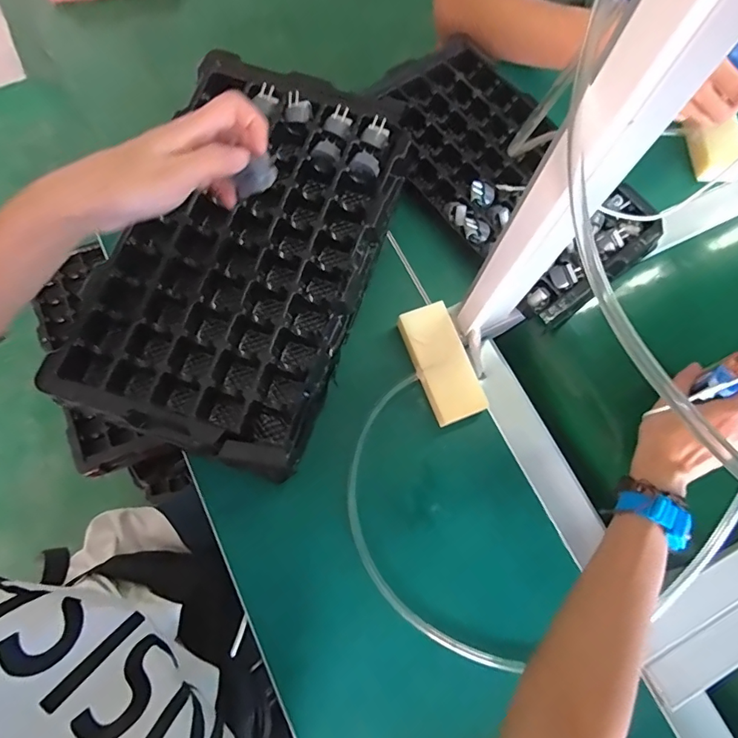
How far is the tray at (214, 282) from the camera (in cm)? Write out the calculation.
Opposite edges: (241, 60), (85, 476)
Actual size ~ 40.3 cm
Size in the image = sqrt((241 - 85)**2 + (476 - 60)**2) = 444 px
Focal length ~ 470 px
Depth = focal length * actual size / size in the image = 470 * 40.3 / 444 = 42.7 cm
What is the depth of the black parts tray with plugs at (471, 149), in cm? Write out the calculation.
Opposite edges: (399, 64), (589, 299)
Actual size ~ 35.5 cm
Size in the image = sqrt((589 - 399)**2 + (299 - 64)**2) = 302 px
Depth = focal length * actual size / size in the image = 470 * 35.5 / 302 = 55.2 cm
